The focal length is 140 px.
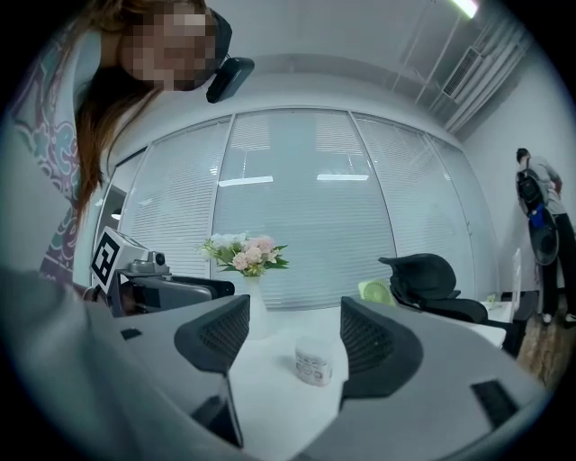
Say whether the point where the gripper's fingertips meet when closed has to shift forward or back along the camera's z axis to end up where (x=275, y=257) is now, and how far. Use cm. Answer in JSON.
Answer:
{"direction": "forward", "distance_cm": 29.9}

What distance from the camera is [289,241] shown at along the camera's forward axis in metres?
0.712

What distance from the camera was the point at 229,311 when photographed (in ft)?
0.218

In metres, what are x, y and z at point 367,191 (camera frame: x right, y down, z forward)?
(0.498, -0.276, 0.786)

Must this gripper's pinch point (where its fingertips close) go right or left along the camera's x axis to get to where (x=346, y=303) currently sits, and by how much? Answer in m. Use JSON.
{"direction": "right", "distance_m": 0.043}

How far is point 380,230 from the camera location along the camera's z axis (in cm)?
72.6

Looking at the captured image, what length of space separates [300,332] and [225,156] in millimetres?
1120

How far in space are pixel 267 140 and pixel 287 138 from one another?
14.8 cm

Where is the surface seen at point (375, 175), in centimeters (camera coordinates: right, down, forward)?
(60.0, -41.6, 82.0)

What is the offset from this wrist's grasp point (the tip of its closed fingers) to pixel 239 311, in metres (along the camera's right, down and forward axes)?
(-0.026, -0.003, -0.029)

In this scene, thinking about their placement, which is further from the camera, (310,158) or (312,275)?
(310,158)

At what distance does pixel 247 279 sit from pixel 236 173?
0.717 m

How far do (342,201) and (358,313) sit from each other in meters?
0.791

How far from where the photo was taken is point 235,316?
0.071 metres

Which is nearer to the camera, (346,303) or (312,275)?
(346,303)

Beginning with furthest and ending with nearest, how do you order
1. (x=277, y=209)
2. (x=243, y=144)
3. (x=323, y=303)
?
1. (x=243, y=144)
2. (x=277, y=209)
3. (x=323, y=303)

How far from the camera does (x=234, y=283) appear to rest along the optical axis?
646mm

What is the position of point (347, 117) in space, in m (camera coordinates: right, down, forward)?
(0.538, -1.096, 0.985)

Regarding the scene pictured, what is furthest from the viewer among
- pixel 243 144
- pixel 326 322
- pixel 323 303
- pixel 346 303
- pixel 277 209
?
pixel 243 144

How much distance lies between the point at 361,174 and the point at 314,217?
475mm

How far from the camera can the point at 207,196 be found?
767 mm

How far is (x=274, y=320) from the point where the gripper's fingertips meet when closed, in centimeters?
48.9

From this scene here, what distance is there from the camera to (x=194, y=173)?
822 mm

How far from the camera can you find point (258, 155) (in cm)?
84.6

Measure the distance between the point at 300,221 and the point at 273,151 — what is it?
54.3cm

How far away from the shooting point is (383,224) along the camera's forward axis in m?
0.734

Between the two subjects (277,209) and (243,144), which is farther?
(243,144)
